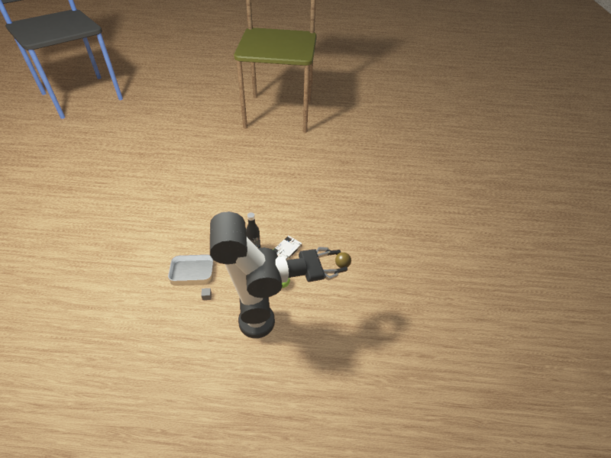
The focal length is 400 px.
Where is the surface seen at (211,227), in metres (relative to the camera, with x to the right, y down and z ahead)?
(-0.282, -0.003, 1.187)

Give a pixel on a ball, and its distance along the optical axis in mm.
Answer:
[343, 259], 1342 mm

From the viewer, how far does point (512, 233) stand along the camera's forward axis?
1953 millimetres

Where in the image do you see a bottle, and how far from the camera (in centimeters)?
[253, 230], 170.4 centimeters

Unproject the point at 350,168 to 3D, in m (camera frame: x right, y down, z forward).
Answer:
(0.259, -0.347, 2.268)

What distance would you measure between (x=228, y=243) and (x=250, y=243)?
3.58 inches

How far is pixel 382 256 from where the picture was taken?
1.833 meters

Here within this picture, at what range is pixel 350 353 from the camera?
4.938 ft

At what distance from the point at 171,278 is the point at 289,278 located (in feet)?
1.676

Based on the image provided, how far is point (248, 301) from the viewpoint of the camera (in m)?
1.392

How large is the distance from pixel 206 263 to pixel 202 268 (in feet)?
0.099

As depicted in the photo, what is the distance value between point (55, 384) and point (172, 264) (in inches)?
23.47

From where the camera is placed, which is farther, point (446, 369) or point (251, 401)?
point (446, 369)

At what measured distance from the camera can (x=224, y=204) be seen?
203.4cm

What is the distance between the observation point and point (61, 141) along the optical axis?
7.751 ft

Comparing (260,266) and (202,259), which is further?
(202,259)

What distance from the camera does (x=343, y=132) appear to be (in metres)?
2.514

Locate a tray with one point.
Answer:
[191, 270]

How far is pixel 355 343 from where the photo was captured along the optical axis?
5.031 ft

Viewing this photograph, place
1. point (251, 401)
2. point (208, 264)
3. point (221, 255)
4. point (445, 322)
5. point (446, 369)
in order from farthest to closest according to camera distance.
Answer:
point (208, 264)
point (445, 322)
point (446, 369)
point (251, 401)
point (221, 255)
